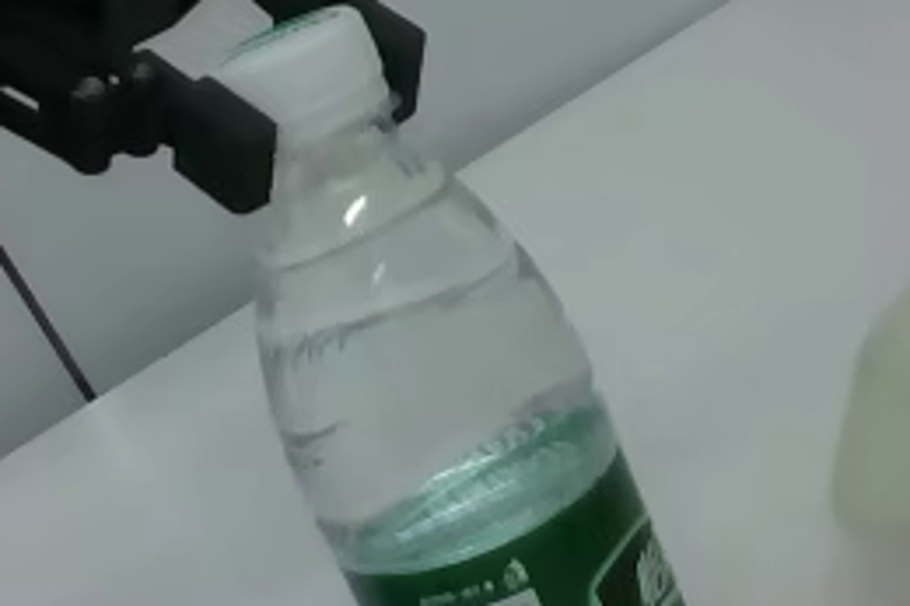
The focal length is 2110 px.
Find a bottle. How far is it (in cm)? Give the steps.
Position in the image: (446, 432)
Edges: (326, 535), (608, 410)
Apparent span = √((608 − 326)² + (535 − 410)²) = 308 px
Physical span ≈ 5.9 cm
Depth = focal length × physical span / apparent span = 2110 × 5.9 / 308 = 40.4 cm
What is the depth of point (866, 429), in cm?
45.9
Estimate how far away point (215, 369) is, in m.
0.823
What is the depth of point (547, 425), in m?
0.392
